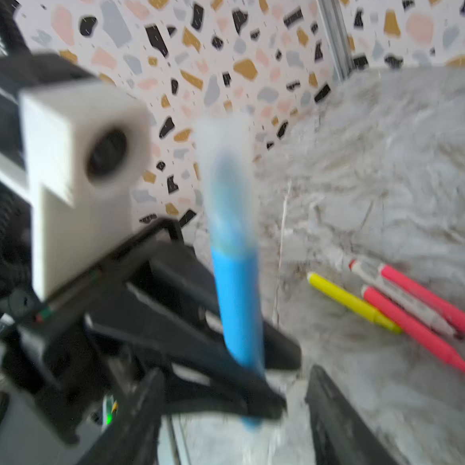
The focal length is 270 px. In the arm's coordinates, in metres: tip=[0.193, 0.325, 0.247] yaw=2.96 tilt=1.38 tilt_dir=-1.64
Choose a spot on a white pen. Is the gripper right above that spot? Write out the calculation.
White pen: at (365, 272)
Spot straight below the gripper: (244, 389)
Error right in the picture ≈ 0.065 m
Error up in the picture ≈ 0.179 m
Picture right, in the arm's axes = (cos(yaw), sin(yaw)) = (cos(2.96), sin(2.96)) = (-0.984, 0.181)
Picture up, in the arm's axes = (-sin(yaw), cos(yaw)) = (-0.181, -0.984)
Move = error right × picture right + error up × picture up = 0.065 × (-0.984, 0.181) + 0.179 × (-0.181, -0.984) = (-0.096, -0.164) m
New position = tip + move = (0.193, 0.325) + (-0.096, -0.164) = (0.097, 0.161) m
Distance to move = √((-0.096)² + (-0.164)²) = 0.190 m
Lined up (within 0.02 m)? 0.190 ≥ 0.02, so no
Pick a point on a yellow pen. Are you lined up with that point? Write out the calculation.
Yellow pen: at (349, 300)
Spot straight below the gripper: (244, 389)
Error right in the picture ≈ 0.036 m
Error up in the picture ≈ 0.153 m
Picture right, in the arm's axes = (cos(yaw), sin(yaw)) = (cos(2.96), sin(2.96)) = (-0.984, 0.181)
Picture up, in the arm's axes = (-sin(yaw), cos(yaw)) = (-0.181, -0.984)
Move = error right × picture right + error up × picture up = 0.036 × (-0.984, 0.181) + 0.153 × (-0.181, -0.984) = (-0.063, -0.144) m
New position = tip + move = (0.193, 0.325) + (-0.063, -0.144) = (0.130, 0.181) m
Distance to move = √((-0.063)² + (-0.144)²) = 0.157 m
Lined up (within 0.02 m)? 0.157 ≥ 0.02, so no
